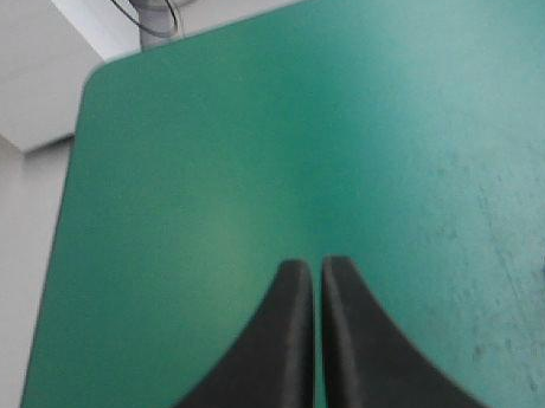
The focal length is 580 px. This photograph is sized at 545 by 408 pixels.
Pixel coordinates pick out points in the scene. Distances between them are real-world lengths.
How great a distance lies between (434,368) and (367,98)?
0.431m

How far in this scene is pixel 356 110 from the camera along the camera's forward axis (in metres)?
0.489

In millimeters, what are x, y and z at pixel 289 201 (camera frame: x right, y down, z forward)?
(14, -2, 469)

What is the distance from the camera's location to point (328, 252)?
0.433 m

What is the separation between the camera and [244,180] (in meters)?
0.497

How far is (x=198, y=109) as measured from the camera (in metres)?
0.561

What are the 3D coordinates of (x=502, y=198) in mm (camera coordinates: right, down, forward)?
(161, -4, 403)

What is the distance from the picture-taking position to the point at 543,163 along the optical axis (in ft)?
1.327

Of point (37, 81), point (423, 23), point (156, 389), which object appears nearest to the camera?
point (156, 389)

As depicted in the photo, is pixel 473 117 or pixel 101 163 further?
pixel 101 163

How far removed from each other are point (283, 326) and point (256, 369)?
12mm

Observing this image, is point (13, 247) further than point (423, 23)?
Yes

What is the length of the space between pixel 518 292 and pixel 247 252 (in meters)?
0.197

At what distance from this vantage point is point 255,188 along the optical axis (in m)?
0.488

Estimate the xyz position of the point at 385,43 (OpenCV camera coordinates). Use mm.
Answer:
(102, -146, 515)

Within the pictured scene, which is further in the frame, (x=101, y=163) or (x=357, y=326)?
(x=101, y=163)

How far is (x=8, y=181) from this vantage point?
1.835 metres

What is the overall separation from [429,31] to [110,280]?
34.5 centimetres

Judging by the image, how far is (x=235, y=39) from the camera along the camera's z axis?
0.594 metres

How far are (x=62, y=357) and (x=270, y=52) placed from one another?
0.321 m

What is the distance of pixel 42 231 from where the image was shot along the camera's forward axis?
1.677 m

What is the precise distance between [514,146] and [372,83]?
0.445ft

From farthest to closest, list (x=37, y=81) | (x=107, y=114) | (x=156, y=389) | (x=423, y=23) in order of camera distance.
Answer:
(x=37, y=81) → (x=107, y=114) → (x=423, y=23) → (x=156, y=389)
